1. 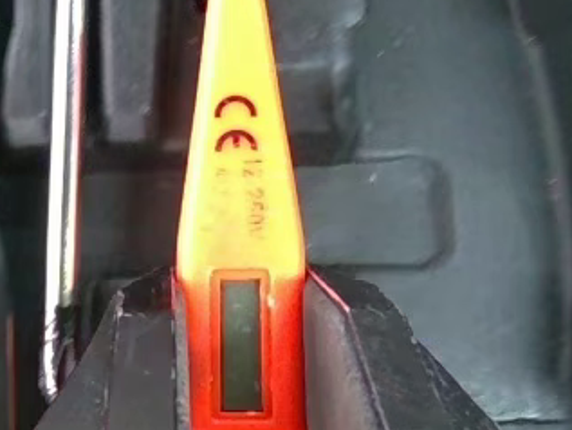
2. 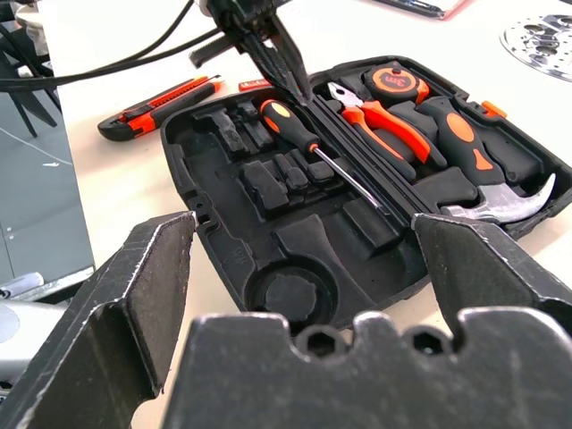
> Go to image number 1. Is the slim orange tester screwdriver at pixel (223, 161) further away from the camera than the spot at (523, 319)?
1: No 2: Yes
1
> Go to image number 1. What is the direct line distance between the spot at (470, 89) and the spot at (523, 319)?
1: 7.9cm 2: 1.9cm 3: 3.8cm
3
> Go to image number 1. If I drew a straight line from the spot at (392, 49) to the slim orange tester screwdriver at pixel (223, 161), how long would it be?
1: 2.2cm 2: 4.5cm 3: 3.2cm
2
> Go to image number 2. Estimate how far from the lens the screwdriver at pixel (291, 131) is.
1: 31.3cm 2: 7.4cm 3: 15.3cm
1
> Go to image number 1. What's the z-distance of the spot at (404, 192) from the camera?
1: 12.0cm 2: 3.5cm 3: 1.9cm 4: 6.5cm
1
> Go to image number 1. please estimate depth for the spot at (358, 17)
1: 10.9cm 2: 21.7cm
1
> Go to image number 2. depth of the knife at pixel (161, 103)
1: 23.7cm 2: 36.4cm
2
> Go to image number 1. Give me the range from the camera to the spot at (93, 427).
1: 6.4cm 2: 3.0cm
1
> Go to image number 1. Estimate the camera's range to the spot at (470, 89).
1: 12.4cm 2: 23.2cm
1
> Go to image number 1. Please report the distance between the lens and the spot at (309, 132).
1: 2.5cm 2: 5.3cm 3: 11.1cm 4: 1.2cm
3
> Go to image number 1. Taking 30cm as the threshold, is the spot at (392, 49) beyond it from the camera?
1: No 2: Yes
1
